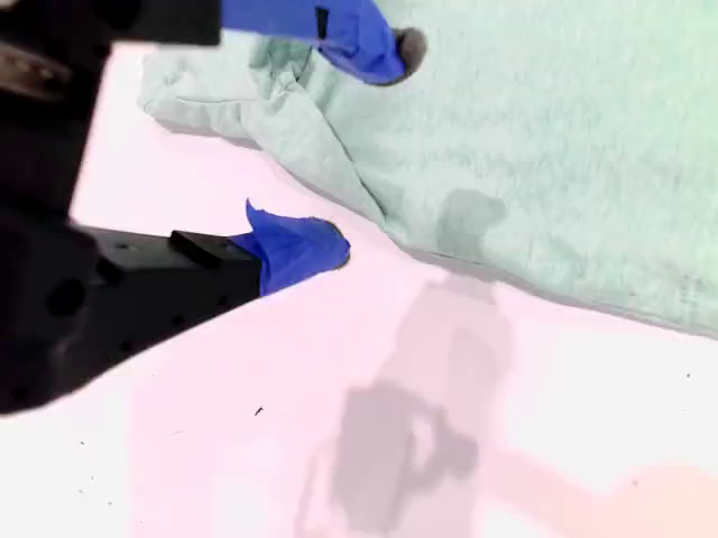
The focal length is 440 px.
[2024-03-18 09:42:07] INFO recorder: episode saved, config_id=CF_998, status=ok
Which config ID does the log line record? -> The config ID is CF_998.
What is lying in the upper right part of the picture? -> It is a piece of pale mint-green fabric.
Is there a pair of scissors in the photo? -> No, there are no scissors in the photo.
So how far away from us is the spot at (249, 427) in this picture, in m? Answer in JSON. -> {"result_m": 0.200}
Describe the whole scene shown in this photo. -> A black gripper with blue-wrapped fingertips reaches in from the left over a pale, pinkish-white surface. A piece of light green fabric, bunched up at one end, covers the upper right, and a grey shadow falls across the lower middle.
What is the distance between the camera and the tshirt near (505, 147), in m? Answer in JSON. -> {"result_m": 0.144}
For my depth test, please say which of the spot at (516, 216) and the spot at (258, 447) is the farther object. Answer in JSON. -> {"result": "spot at (258, 447)"}
